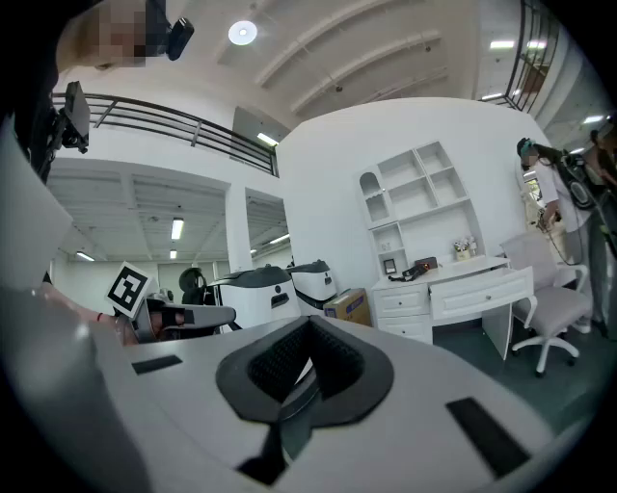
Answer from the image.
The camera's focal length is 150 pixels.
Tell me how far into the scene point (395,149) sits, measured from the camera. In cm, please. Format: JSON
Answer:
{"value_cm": 139.7}
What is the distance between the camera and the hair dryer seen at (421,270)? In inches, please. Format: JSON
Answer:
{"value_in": 38.2}
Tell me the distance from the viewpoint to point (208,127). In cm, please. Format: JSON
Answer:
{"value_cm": 186.4}
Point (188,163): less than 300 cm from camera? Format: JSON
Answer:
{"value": true}
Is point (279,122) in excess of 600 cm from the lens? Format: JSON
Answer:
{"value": false}
